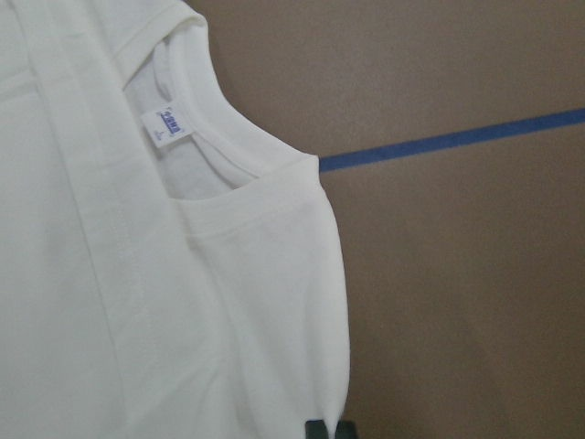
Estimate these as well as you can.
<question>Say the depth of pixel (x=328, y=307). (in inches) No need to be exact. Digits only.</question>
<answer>7</answer>
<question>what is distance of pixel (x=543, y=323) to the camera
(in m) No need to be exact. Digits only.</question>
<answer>0.22</answer>
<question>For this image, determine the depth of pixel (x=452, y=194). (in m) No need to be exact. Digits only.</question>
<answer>0.25</answer>
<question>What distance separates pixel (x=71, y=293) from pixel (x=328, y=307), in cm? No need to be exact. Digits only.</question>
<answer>14</answer>
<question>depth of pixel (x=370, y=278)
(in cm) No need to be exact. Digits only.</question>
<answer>23</answer>
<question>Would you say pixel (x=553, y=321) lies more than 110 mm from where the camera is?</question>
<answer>yep</answer>
